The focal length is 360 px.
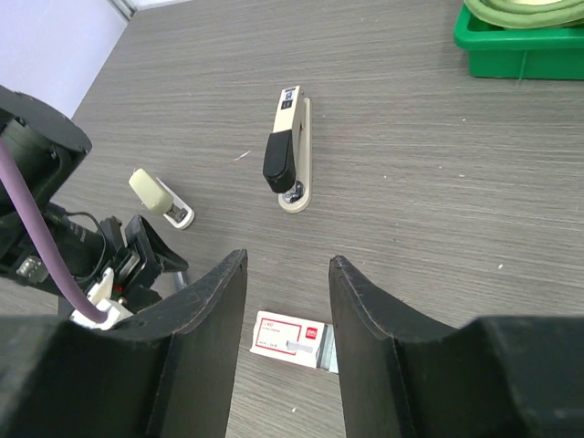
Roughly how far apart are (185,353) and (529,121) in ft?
1.227

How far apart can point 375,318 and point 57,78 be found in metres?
0.839

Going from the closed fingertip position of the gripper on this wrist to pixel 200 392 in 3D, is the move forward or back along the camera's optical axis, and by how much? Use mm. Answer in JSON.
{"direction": "back", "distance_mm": 74}

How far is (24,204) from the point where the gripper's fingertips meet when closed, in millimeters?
123

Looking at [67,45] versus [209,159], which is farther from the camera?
[67,45]

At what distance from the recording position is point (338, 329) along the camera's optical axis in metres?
0.114

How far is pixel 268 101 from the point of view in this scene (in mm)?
474

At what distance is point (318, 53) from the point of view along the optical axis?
475 mm

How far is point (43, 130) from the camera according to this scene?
0.208 metres

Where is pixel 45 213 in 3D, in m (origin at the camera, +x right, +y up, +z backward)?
(-0.177, 0.003, -0.252)

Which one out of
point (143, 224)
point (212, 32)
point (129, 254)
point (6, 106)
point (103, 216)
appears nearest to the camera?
point (6, 106)

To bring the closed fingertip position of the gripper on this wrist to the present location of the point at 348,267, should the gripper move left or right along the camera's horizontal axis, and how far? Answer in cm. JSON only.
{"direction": "right", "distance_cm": 2.2}

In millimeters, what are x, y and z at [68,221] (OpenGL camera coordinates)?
(-173, -2, -272)

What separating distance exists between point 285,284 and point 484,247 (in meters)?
0.183

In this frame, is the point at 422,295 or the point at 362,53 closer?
the point at 422,295

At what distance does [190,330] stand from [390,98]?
1.275 ft

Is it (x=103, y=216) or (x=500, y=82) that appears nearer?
(x=500, y=82)

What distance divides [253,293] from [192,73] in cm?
38.9

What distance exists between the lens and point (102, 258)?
27.5 cm

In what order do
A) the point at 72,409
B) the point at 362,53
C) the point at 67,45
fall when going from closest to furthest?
the point at 72,409 < the point at 362,53 < the point at 67,45

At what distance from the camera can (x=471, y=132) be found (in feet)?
1.135

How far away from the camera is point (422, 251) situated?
0.318m

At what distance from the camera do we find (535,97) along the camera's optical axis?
33.6 cm

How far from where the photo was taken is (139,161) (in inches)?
20.86

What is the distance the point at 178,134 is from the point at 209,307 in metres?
0.479

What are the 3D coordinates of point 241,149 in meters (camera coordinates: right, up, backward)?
(-0.067, 0.089, -0.458)

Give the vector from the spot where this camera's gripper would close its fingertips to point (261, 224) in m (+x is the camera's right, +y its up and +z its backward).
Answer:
(-0.033, 0.012, -0.248)
